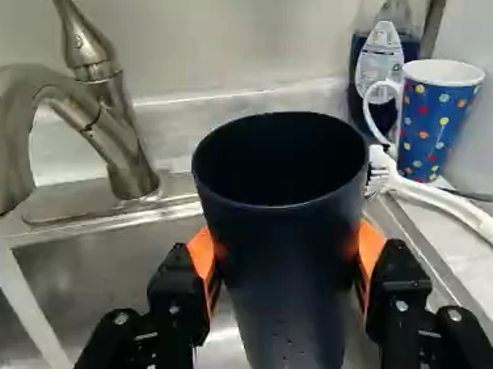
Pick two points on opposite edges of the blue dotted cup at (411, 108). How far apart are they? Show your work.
Physical size: about 12.1 cm
Edge pixels: (367, 89), (458, 130)
Size in the image = sqrt((458 - 367)^2 + (130 - 89)^2) = 100 px
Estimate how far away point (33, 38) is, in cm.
36.2
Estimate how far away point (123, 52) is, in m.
0.396
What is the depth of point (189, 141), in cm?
46.2
